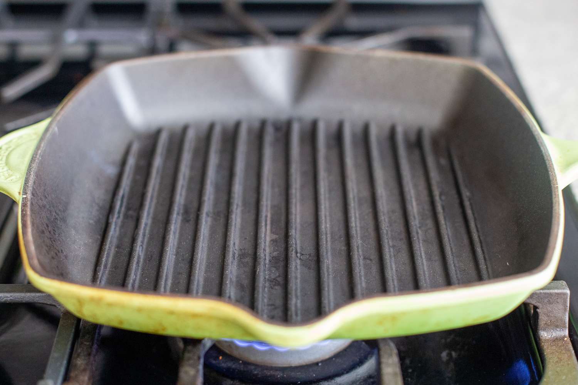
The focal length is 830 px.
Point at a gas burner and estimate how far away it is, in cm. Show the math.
Location: (282, 353)
Endpoints: (215, 344), (346, 346)
Span in pixels = √((346 − 215)² + (346 − 344)²) = 131 px
Actual span ≈ 7.1 cm
Distance from the camera = focal length × actual span ÷ span in pixels = 830 × 7.1 ÷ 131 = 45.0 cm
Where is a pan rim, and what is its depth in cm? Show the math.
Location: (350, 307)
Endpoints: (18, 222), (560, 214)
Span in pixels = √((560 − 18)² + (222 − 214)²) = 542 px
Actual span ≈ 24.9 cm
Distance from the camera = focal length × actual span ÷ span in pixels = 830 × 24.9 ÷ 542 = 38.1 cm
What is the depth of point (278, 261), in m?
0.471
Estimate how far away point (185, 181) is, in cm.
52.7
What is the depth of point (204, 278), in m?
0.462
